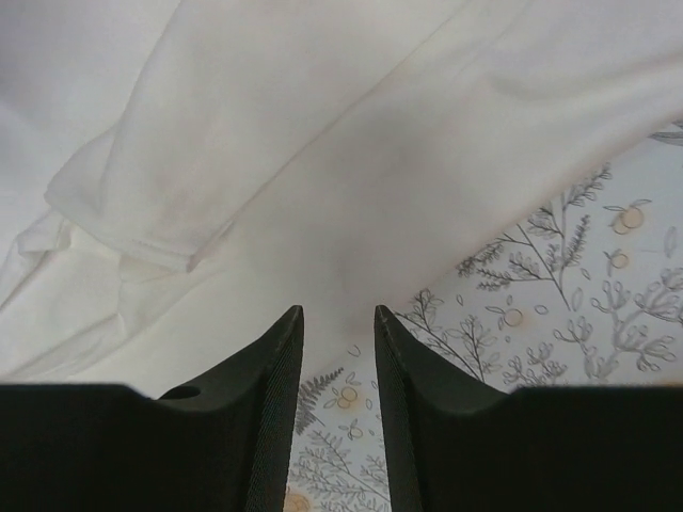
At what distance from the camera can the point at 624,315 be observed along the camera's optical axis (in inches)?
7.91

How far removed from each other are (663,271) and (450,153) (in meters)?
0.12

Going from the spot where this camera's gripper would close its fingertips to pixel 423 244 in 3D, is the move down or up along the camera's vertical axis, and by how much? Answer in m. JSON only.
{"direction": "up", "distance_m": 0.027}

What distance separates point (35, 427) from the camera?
1.26 inches

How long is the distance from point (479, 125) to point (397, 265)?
0.07 meters

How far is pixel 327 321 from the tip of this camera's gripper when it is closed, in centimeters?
6.7

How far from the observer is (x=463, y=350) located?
0.21 m

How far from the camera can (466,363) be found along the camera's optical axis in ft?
0.70

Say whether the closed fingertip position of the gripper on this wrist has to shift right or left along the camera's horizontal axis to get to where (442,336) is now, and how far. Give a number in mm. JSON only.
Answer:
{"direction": "right", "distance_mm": 52}

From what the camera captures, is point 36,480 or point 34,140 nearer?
point 36,480

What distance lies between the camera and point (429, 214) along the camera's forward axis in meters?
0.20

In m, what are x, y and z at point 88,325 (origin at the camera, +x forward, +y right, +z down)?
(0.228, -0.139, 0.036)

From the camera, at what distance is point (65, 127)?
7.87 inches

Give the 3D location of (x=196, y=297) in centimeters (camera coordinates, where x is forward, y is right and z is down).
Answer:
(21.7, -7.5, 1.9)

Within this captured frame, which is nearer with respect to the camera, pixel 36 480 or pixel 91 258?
pixel 36 480

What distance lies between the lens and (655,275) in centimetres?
19.5

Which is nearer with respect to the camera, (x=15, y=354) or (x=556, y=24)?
(x=556, y=24)

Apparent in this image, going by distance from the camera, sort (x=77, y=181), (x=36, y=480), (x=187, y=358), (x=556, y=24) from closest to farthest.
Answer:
(x=36, y=480)
(x=556, y=24)
(x=77, y=181)
(x=187, y=358)

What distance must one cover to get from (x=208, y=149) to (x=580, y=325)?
7.82 inches

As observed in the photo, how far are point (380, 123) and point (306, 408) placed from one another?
153 millimetres

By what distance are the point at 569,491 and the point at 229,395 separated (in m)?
0.06

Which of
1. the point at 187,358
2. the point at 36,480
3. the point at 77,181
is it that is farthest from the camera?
the point at 187,358

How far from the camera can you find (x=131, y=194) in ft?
0.65

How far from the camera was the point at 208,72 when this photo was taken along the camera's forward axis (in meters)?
0.19

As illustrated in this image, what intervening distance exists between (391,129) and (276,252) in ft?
0.26

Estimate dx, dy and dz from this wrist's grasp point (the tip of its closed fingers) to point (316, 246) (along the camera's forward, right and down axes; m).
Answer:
(0.056, -0.011, -0.026)

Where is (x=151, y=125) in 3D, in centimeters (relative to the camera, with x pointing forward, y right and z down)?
(19.6, -9.0, -6.4)
